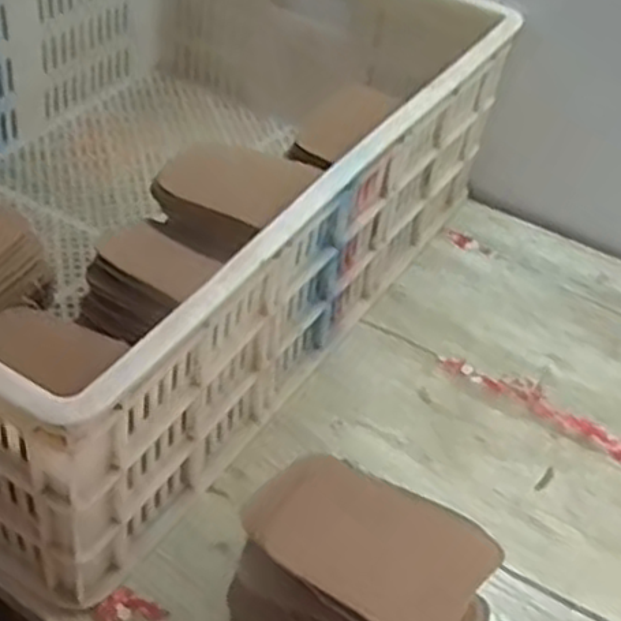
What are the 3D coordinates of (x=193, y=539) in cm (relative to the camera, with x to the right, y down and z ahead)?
(-8.0, 15.5, 60.4)

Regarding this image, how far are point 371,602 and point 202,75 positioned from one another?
753 millimetres

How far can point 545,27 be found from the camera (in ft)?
2.92

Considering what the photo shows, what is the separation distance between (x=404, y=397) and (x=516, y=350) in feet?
0.42

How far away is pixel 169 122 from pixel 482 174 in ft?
1.09

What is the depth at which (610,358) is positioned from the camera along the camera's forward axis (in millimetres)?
805

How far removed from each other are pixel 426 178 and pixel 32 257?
368 millimetres

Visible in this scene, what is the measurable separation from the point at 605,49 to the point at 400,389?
388 mm

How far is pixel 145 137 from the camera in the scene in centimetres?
96.8

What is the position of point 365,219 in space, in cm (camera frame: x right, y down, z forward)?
(4.0, -6.9, 72.0)

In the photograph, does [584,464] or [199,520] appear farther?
[584,464]

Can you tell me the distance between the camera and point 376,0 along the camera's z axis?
90.3 cm

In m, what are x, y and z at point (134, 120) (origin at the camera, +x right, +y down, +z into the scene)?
(-0.197, -0.208, 1.017)

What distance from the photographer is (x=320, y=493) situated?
1.708 feet

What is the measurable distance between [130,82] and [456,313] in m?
0.50

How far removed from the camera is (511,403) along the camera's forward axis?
742 millimetres

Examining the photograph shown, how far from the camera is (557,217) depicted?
95.6cm

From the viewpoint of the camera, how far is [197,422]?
0.59 m

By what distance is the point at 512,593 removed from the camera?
0.59 meters
